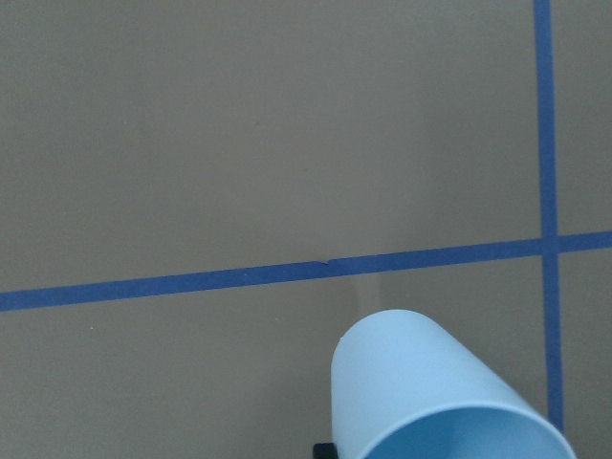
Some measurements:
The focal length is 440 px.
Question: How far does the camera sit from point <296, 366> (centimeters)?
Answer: 25.3

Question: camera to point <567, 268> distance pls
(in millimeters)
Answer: 262

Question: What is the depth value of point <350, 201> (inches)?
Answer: 9.8

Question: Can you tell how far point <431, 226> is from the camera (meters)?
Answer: 0.253

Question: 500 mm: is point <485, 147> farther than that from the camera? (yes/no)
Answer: no

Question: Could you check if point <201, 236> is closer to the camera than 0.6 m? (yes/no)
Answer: yes

